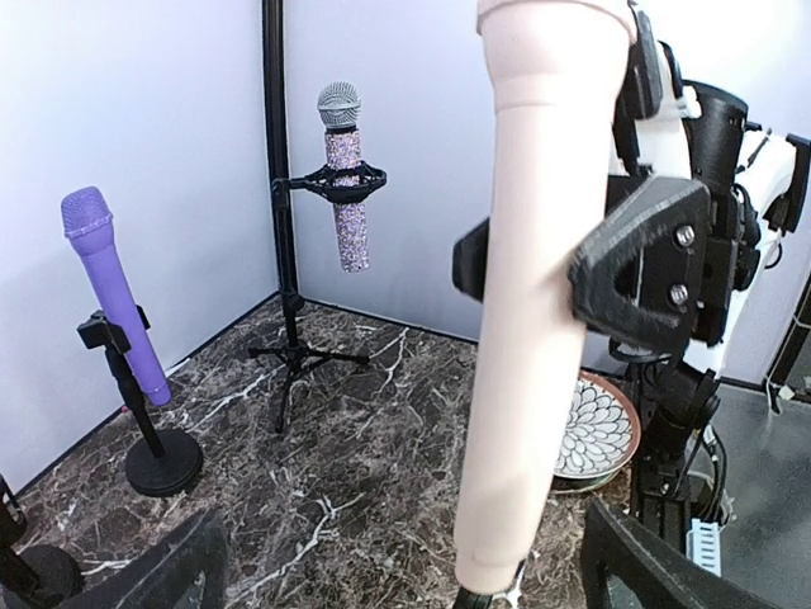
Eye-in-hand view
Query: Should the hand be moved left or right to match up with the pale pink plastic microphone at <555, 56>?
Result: right
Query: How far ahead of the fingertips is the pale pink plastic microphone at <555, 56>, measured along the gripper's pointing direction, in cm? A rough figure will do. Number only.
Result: 5
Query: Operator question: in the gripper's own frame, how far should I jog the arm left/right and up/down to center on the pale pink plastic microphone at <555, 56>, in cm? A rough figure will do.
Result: 4 to the right and 11 up
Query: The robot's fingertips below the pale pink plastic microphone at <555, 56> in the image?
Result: yes
